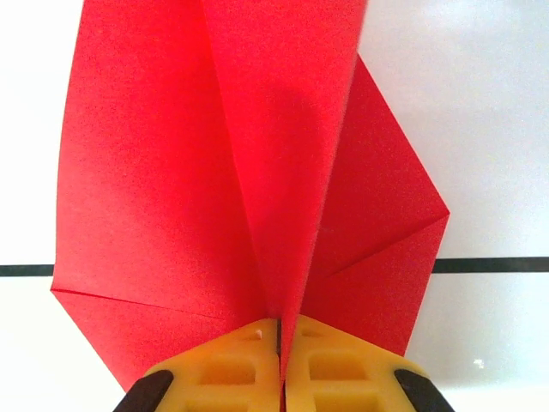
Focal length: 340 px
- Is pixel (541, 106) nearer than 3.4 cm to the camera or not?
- nope
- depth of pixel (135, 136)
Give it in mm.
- 94 mm
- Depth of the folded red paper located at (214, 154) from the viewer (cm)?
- 9.3 cm
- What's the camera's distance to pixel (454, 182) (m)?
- 0.086 m
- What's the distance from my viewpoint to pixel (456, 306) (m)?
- 0.090 m
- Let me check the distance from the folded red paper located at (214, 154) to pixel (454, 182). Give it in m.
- 0.063 m
